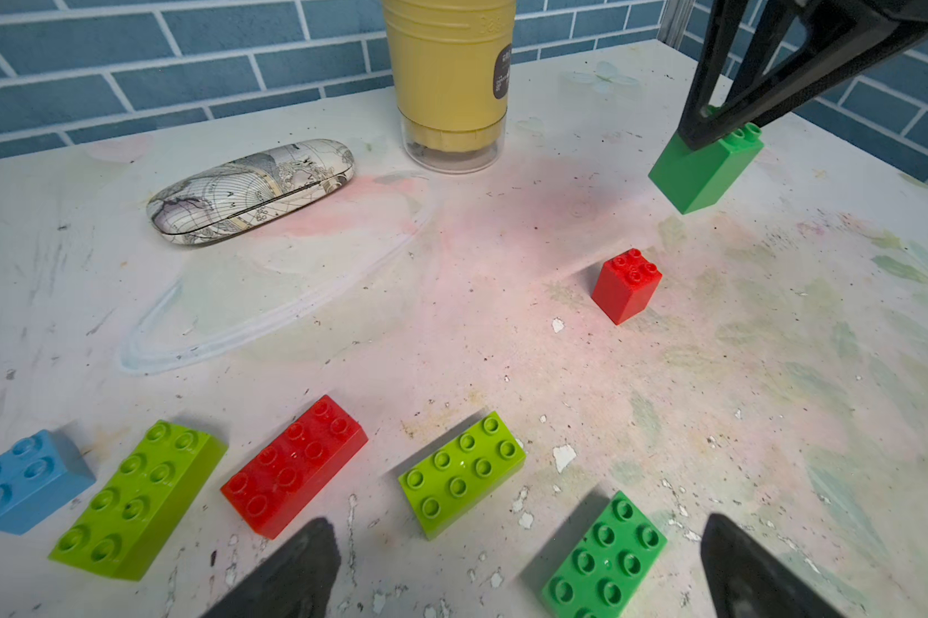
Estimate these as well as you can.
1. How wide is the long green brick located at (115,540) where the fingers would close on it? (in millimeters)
39 millimeters
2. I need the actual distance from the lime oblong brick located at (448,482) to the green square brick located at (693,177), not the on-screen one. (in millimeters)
199 millimeters
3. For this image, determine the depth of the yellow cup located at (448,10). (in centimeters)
28.0 centimeters
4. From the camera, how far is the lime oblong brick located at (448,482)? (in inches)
7.9 inches
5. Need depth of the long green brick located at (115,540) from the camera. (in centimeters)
17.2 centimeters
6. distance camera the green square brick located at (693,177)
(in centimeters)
19.7 centimeters
